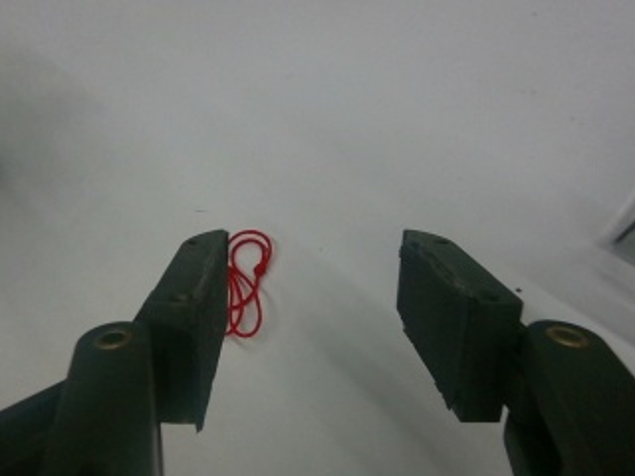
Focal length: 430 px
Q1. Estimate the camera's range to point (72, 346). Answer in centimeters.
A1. 16.1 centimeters

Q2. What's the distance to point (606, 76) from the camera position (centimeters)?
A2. 18.1 centimeters

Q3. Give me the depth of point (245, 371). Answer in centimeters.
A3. 14.9 centimeters

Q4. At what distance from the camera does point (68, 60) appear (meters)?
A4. 0.235 meters

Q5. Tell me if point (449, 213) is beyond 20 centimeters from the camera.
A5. No

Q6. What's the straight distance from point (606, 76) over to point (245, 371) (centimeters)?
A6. 18.0 centimeters

